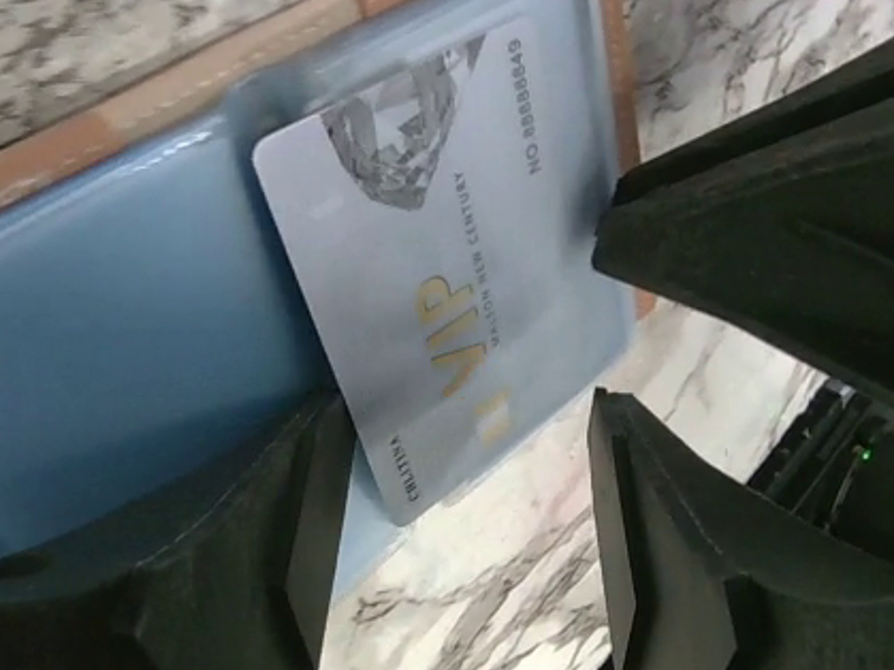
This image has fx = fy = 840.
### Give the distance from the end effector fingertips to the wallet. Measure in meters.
The separation between the fingertips and the wallet measures 0.068 meters.

